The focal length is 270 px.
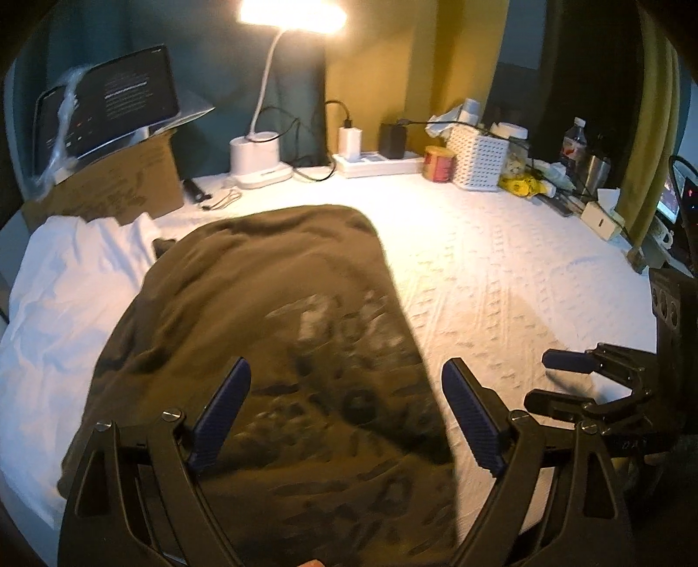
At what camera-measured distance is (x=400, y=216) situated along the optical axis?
0.360 meters

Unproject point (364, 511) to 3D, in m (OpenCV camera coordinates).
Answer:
(0.010, 0.128, 0.115)

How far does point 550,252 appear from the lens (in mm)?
329

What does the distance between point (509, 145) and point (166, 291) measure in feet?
1.935

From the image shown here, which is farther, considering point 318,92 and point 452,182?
point 452,182

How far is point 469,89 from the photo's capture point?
36.3cm

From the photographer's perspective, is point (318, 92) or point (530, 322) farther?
point (318, 92)

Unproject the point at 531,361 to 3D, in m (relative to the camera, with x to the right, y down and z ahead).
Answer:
(0.179, 0.071, 0.209)

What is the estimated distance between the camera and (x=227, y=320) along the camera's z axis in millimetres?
186

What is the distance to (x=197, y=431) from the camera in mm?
61

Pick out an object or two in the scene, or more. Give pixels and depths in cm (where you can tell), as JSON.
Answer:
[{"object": "dark laptop screen", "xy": [127, 96]}, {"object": "olive-brown printed T-shirt", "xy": [261, 314], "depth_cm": 19.4}, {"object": "brown cardboard box", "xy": [130, 183], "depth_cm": 25.6}]

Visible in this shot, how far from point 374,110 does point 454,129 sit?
6.10 inches

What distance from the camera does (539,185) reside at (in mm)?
444

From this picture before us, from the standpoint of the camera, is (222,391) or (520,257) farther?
(520,257)

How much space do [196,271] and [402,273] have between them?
20.5cm

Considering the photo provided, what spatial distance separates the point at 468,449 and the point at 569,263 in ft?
1.119

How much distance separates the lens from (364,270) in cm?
24.5

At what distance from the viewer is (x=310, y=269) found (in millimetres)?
237
